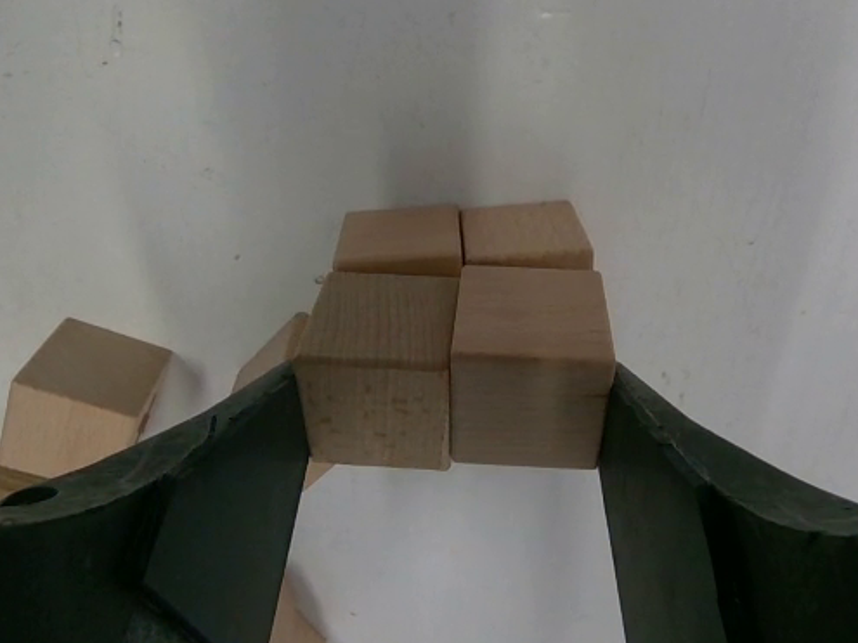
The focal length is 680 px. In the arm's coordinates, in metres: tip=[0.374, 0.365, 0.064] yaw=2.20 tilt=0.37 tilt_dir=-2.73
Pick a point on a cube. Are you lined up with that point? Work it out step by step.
Cube: pixel (531, 335)
Spot straight below the gripper: (454, 372)
Error right in the picture ≈ 0.015 m
Error up in the picture ≈ 0.017 m
Picture right, in the arm's axes = (cos(yaw), sin(yaw)) = (cos(2.20), sin(2.20)) = (-0.589, 0.808)
Picture up, in the arm's axes = (-sin(yaw), cos(yaw)) = (-0.808, -0.589)
Move = error right · picture right + error up · picture up = 0.015 · (-0.589, 0.808) + 0.017 · (-0.808, -0.589) = (-0.023, 0.002) m
Target = tip + move = (0.374, 0.365) + (-0.023, 0.002) = (0.351, 0.367) m
Length of the move = √((-0.023)² + 0.002²) = 0.023 m
Lined up (within 0.02 m)? 0.023 ≥ 0.02, so no
